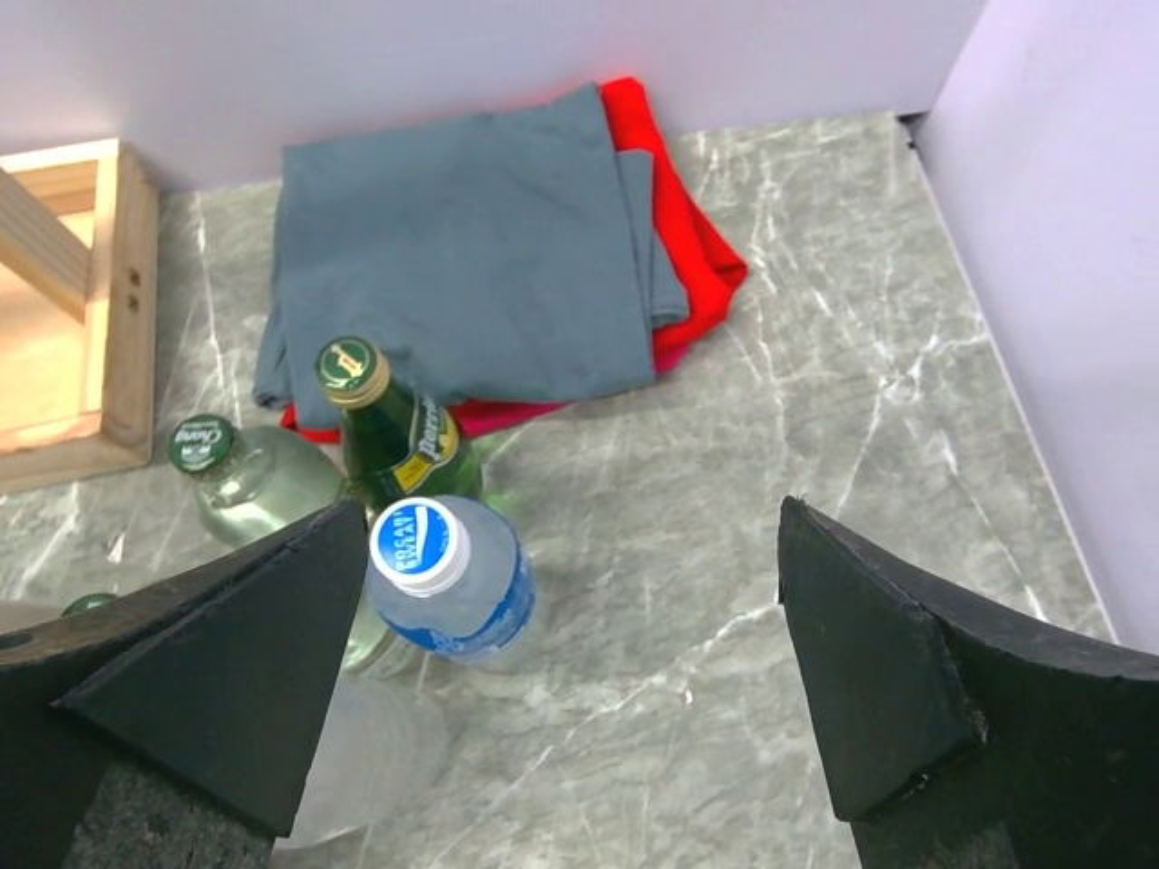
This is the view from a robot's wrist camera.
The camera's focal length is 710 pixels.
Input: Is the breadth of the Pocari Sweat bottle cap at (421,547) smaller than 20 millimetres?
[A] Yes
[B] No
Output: [B]
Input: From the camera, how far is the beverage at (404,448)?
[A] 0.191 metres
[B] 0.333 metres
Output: [B]
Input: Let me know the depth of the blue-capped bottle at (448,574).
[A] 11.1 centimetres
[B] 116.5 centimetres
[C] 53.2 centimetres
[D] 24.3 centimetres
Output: [D]
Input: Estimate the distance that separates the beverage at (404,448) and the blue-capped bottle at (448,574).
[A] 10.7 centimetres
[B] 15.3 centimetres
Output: [A]
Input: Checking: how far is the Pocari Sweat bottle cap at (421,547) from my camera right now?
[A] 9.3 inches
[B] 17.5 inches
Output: [A]
